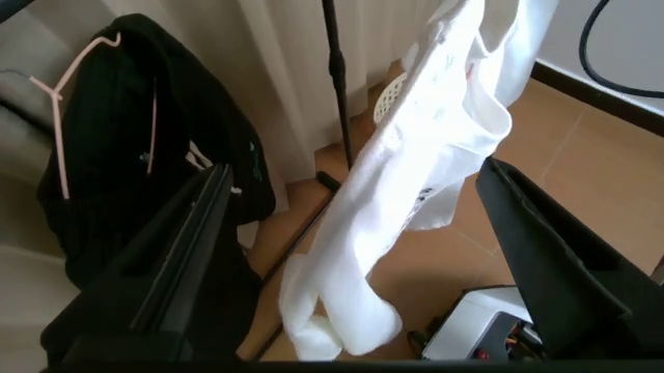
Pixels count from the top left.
closest between pixel (x=570, y=185) and pixel (x=86, y=269): pixel (x=86, y=269)
closest between pixel (x=314, y=114) and pixel (x=331, y=158): pixel (x=314, y=114)
lens-to-pixel (x=473, y=214) distance: 4.3 ft
pixel (x=581, y=206)–pixel (x=570, y=185) distance: 0.3 ft
pixel (x=581, y=206) z distance from camera: 4.1 ft
real distance pixel (x=331, y=158) to pixel (x=625, y=73): 3.7 ft
